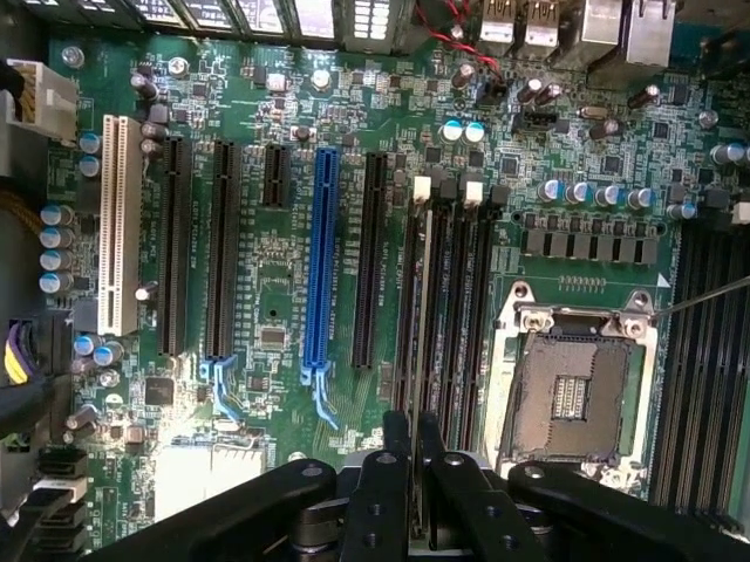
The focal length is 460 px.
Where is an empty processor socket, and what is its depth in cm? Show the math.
Location: (577, 388)
Edges: (567, 459), (575, 337)
Size in the image = √((575 − 567)² + (459 − 337)²) = 122 px
Actual size ≈ 5.6 cm
Depth = focal length × actual size / size in the image = 460 × 5.6 / 122 = 21.1 cm
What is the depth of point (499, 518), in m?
0.082
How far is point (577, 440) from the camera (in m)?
0.209
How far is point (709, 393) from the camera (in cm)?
21.2
